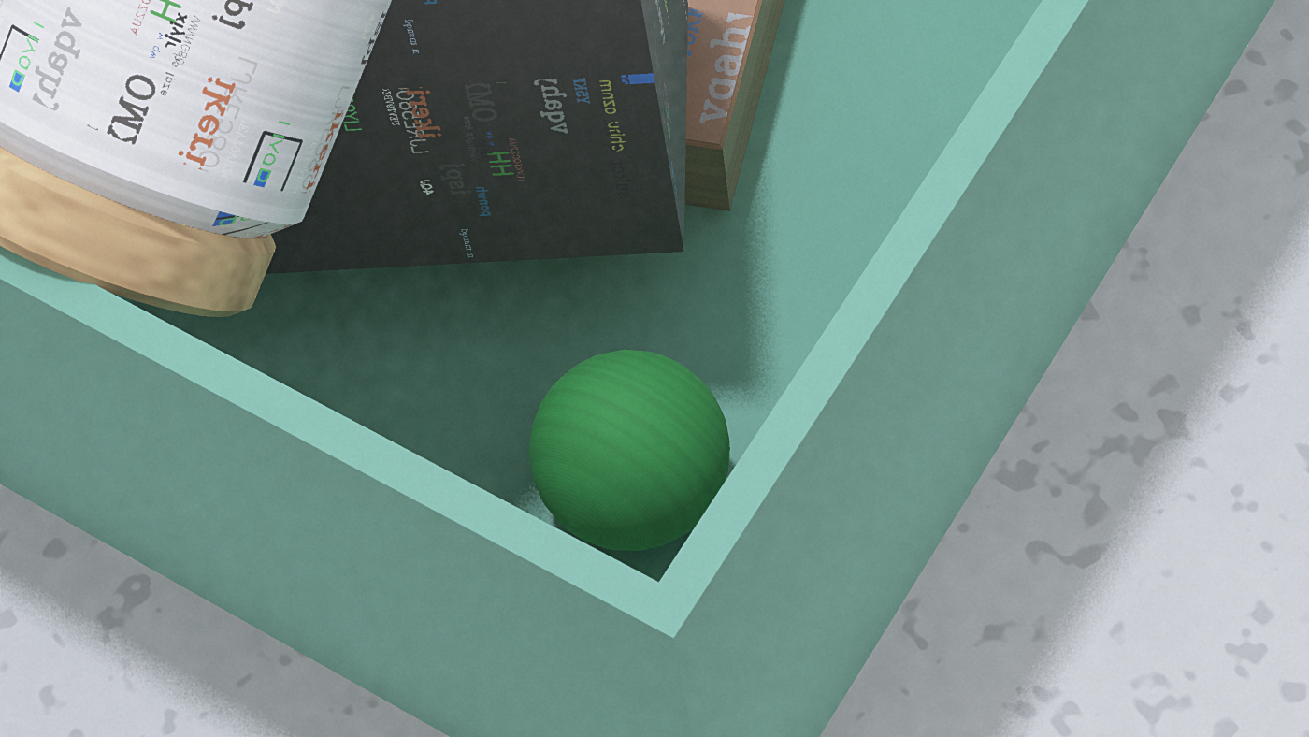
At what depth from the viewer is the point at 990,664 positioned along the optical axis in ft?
1.928

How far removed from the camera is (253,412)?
49.1cm

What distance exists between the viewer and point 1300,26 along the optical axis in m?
0.654

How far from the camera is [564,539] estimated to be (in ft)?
1.559

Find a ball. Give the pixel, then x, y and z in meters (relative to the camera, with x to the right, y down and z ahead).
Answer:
(628, 450), at (-0.005, 0.016, 0.572)

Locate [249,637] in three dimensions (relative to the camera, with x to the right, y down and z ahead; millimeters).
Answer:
(-82, 54, 605)

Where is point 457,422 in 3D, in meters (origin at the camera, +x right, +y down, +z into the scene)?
(-0.041, 0.011, 0.621)

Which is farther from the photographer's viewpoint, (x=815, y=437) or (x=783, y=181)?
(x=783, y=181)

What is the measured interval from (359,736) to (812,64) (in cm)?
18.0

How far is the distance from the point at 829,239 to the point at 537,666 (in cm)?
15.2

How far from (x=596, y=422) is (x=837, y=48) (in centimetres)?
12.7

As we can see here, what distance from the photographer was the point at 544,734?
1.808ft

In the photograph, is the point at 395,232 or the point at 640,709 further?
the point at 395,232

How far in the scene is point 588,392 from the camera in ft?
1.896

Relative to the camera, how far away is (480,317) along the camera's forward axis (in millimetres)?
633

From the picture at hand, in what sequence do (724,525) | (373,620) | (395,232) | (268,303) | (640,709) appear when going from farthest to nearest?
(268,303)
(395,232)
(373,620)
(640,709)
(724,525)

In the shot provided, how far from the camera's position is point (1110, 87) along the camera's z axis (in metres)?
0.558

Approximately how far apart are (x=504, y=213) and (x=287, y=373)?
0.071 metres
